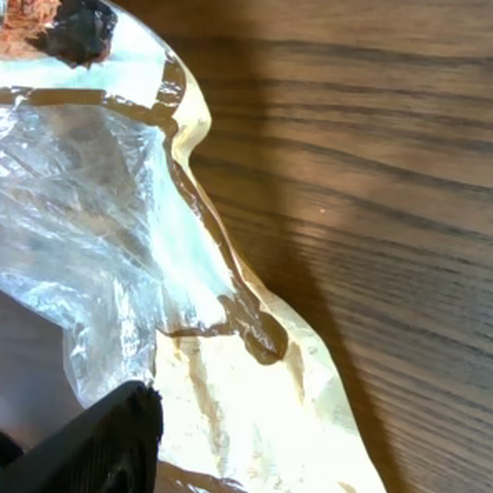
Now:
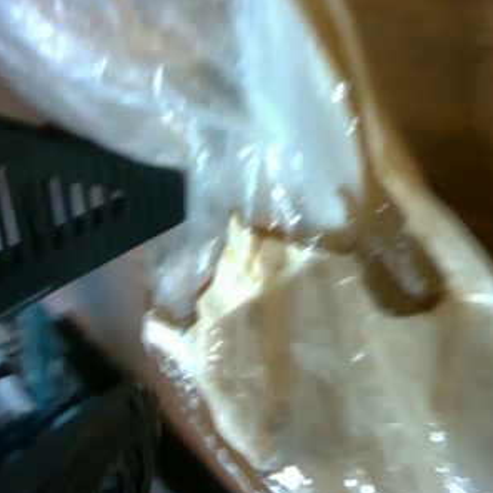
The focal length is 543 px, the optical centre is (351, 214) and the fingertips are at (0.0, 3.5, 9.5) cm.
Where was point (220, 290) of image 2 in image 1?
[162, 374]
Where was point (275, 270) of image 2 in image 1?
[194, 354]
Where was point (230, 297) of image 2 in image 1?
[171, 376]
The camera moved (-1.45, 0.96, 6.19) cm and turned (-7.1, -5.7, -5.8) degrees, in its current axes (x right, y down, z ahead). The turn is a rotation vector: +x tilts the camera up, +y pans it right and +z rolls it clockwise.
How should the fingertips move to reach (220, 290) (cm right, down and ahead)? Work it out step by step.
Same point in image 1: (162, 374)
Lens distortion: small
Corrected for the turn = (162, 374) rotated by (7.1, 5.7, 5.8) degrees = (214, 284)
Disparity in x = 214 - 220 = -6 px, too small to triangulate
Depth: about 13.9 cm
Right of the camera = (x - centre x) * depth / focal length = (220 - 351) * 13.9 / 543 = -3.4 cm
Down from the camera = (y - centre y) * depth / focal length = (290 - 214) * 13.9 / 543 = 1.9 cm
From the fingertips = (right, down, depth) - fingertips = (-3.4, 1.9, 13.9) - (0.0, 3.5, 9.5) = (-3.4, -1.6, 4.4) cm
Would closing now pinch that exact spot? no
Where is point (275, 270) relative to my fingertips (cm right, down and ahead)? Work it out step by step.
Same point in image 1: (194, 354)
Lens distortion: too large to triangulate
Depth: about 12.2 cm
Right of the camera = (x - centre x) * depth / focal length = (275 - 351) * 12.2 / 543 = -1.7 cm
Down from the camera = (y - centre y) * depth / focal length = (270 - 214) * 12.2 / 543 = 1.3 cm
From the fingertips = (right, down, depth) - fingertips = (-1.7, 1.3, 12.2) - (0.0, 3.5, 9.5) = (-1.7, -2.2, 2.7) cm
Would closing now pinch that exact spot? no
